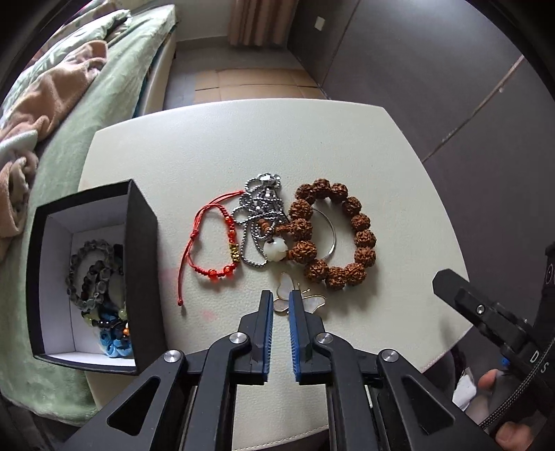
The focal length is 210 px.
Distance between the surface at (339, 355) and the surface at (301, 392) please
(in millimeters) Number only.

101

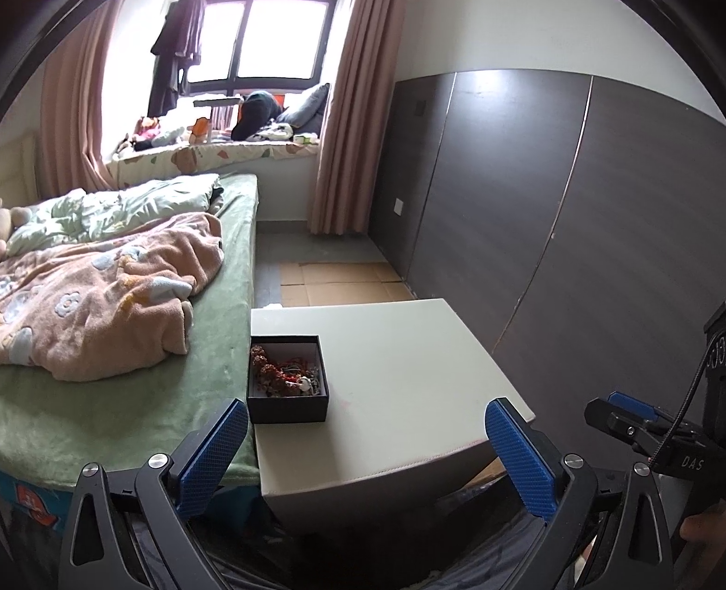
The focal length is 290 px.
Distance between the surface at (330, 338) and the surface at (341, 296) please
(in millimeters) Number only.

925

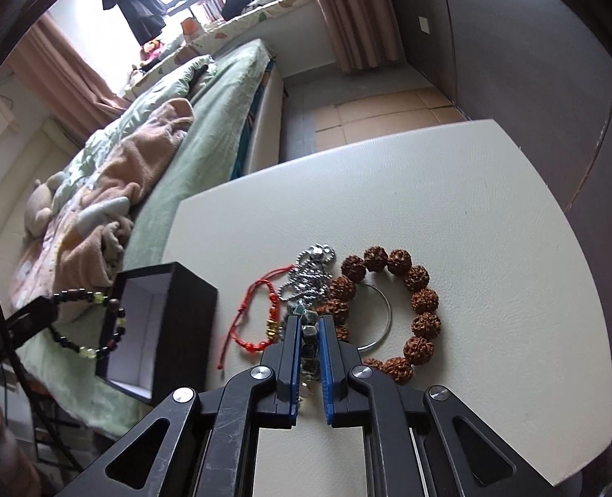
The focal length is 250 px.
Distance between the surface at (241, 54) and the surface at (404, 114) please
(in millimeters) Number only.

798

